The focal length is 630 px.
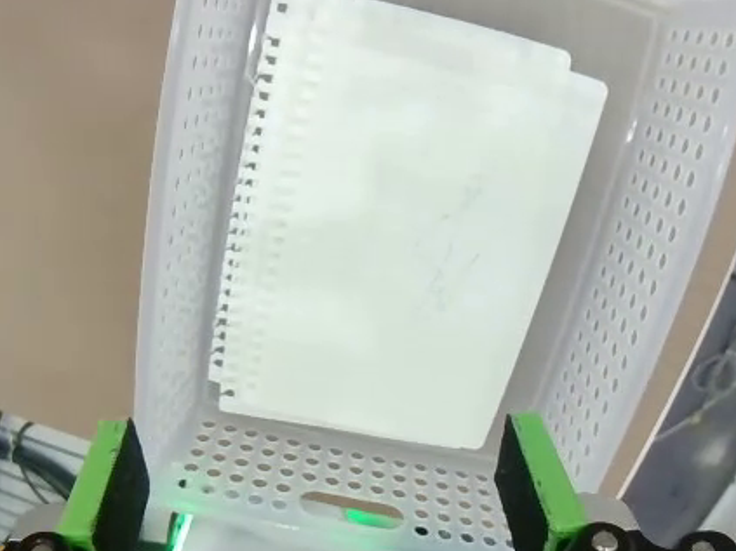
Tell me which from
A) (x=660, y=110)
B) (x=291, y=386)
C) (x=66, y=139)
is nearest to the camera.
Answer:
(x=660, y=110)

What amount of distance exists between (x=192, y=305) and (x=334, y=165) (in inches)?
3.82

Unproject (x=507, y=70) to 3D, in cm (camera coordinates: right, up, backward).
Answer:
(6.4, 9.5, -27.6)

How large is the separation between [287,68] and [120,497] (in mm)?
214

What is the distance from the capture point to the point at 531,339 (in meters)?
0.324

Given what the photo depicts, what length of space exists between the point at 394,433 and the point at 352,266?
0.100 meters

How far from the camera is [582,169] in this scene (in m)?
0.291

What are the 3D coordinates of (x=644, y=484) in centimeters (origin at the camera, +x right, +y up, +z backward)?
(71.9, -54.3, -147.4)

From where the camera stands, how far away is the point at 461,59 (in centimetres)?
27.5

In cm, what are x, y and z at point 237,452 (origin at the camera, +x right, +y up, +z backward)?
(-6.9, -9.4, -32.2)

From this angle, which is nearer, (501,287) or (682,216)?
(682,216)

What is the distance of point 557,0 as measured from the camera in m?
0.263

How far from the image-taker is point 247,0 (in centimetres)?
26.2

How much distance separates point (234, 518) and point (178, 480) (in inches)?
1.34

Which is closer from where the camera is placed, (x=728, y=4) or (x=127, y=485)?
(x=127, y=485)

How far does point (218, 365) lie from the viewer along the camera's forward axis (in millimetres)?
335

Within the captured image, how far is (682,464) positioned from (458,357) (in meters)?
1.428

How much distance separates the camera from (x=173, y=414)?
1.003ft

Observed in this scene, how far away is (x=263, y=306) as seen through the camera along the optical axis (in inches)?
12.61

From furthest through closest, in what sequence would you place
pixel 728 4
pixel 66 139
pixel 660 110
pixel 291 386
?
pixel 291 386
pixel 66 139
pixel 660 110
pixel 728 4

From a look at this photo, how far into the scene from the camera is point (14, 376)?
0.349 metres

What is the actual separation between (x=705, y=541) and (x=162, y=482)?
0.854ft

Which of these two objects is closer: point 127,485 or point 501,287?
point 127,485
